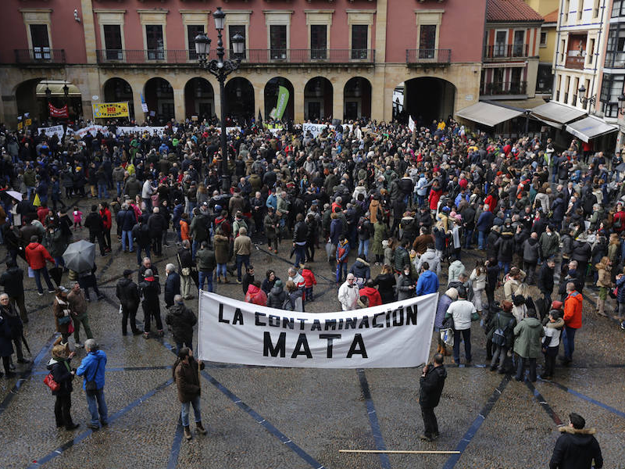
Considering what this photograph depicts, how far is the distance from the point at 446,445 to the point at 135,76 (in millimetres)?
36299

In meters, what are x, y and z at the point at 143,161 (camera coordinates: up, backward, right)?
(2.96, -24.71, -6.85)

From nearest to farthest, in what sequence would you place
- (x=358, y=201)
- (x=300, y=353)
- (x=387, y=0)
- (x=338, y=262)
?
1. (x=300, y=353)
2. (x=338, y=262)
3. (x=358, y=201)
4. (x=387, y=0)

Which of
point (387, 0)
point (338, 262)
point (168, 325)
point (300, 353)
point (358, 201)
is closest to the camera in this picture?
point (300, 353)

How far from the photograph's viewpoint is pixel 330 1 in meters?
39.2

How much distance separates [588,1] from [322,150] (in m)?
22.8

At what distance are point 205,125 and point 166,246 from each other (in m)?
19.2

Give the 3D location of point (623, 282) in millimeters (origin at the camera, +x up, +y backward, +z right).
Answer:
(-943, -12071, 6096)

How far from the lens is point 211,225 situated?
16.1 metres

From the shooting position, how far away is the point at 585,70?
119 feet

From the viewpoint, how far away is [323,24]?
3967 centimetres

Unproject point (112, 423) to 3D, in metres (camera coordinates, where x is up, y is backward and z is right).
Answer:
(-2.78, -8.99, -2.95)

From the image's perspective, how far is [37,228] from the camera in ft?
47.5

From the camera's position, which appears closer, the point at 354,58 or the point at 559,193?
the point at 559,193

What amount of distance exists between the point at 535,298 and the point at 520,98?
123ft

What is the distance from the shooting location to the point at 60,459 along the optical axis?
8.18 meters

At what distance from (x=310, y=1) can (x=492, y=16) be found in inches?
586

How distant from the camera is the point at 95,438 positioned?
863cm

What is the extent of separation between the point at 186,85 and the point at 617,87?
27.9 meters

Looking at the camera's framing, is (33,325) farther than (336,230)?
No

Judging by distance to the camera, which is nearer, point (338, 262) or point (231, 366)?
point (231, 366)

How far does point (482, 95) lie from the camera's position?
154ft

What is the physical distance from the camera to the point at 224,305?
9.22m
